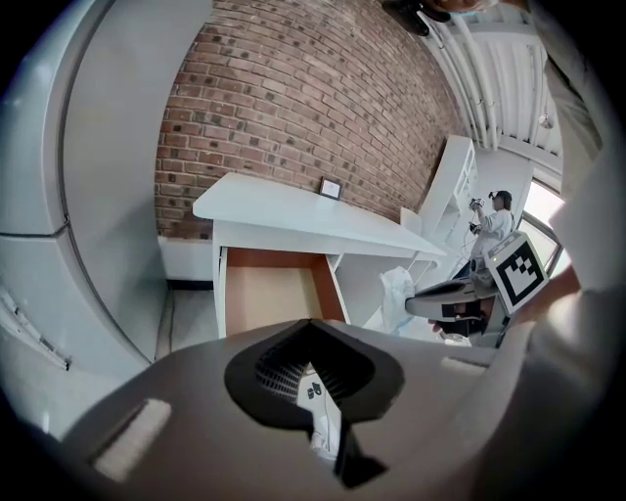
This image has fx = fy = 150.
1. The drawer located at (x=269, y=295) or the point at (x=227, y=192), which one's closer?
The point at (x=227, y=192).
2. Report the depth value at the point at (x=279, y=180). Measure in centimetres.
Somewhere near 73.4 cm.
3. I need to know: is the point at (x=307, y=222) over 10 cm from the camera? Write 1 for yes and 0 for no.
1
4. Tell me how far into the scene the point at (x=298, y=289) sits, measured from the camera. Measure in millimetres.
Roughly 443 mm from the viewpoint.
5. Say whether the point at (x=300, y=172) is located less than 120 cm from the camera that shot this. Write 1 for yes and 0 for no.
1
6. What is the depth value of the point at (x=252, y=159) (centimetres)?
I'd say 62.3 cm.
